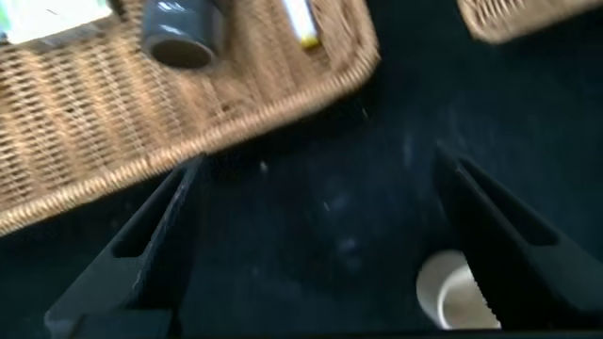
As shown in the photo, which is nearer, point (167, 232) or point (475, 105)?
point (167, 232)

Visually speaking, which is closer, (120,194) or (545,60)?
(120,194)

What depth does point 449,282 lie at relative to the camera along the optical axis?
216 mm

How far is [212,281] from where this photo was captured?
23.1 cm

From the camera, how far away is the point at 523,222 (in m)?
0.08

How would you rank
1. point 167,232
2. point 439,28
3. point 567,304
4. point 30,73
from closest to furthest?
point 567,304 < point 167,232 < point 30,73 < point 439,28

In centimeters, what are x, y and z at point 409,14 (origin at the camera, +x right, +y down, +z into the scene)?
(8.9, -12.1, 23.7)

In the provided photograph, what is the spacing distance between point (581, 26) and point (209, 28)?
30.0 cm

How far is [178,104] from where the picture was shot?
0.22 m

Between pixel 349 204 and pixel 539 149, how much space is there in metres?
0.17

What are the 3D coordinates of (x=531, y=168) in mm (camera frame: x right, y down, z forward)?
(198, 0, 252)

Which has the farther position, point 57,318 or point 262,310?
point 262,310

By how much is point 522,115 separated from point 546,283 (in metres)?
0.24

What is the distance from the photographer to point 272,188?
233 millimetres

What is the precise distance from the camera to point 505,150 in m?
0.25

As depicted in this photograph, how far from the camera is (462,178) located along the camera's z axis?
0.328 feet

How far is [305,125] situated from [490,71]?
158mm

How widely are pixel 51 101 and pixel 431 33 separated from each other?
0.28 metres

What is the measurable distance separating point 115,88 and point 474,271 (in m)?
0.23

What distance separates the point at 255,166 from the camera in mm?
231

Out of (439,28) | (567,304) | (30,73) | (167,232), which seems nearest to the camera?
(567,304)

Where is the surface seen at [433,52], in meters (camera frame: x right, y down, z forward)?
(0.110, -0.092, 0.240)

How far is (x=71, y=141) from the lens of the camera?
209 mm
